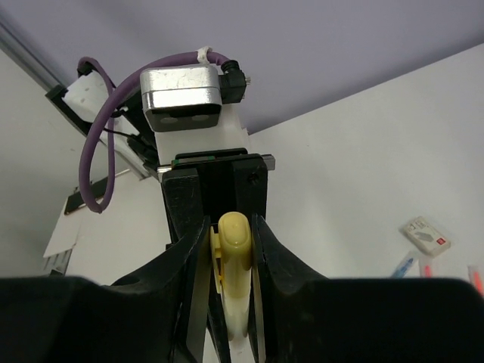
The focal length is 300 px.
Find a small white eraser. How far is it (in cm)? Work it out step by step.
Pixel: (431, 242)
Opposite edges: (418, 247), (434, 228)
Size in the image = √((434 - 418)² + (247 - 228)²) = 25 px
True size ≈ 3.5 cm
Distance = focal length · true size / size in the image = 300 · 3.5 / 25 = 42.0 cm
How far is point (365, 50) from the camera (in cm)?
60.3
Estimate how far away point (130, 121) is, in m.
0.242
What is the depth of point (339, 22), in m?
0.560
